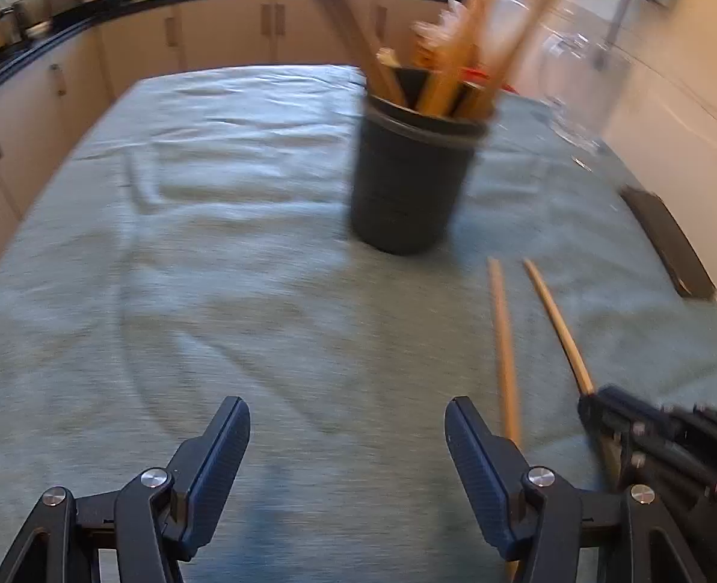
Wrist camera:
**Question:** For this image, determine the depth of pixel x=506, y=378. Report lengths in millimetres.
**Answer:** 190 mm

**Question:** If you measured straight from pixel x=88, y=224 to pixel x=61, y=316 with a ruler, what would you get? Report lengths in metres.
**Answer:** 0.087 m

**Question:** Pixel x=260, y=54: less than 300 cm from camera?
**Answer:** yes

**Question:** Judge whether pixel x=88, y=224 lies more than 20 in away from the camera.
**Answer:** no

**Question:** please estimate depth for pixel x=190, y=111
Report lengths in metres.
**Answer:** 0.345 m

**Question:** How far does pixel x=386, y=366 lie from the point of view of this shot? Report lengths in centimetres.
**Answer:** 19.1 cm

